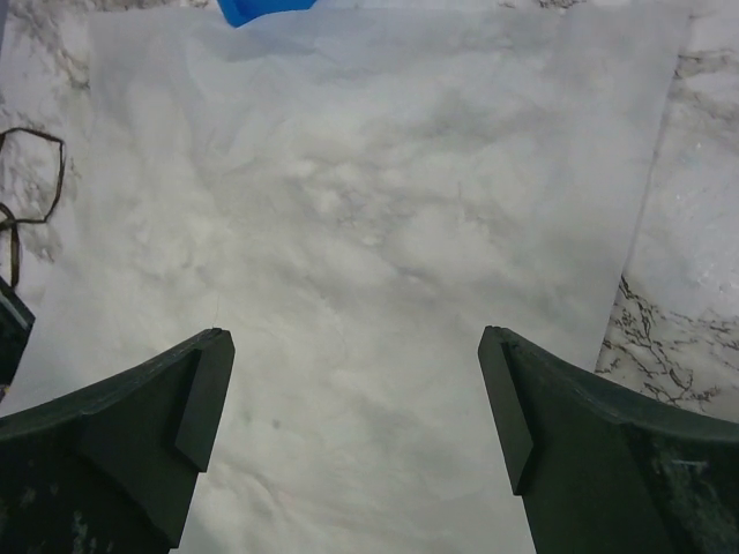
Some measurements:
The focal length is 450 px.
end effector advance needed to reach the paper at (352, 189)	175 mm
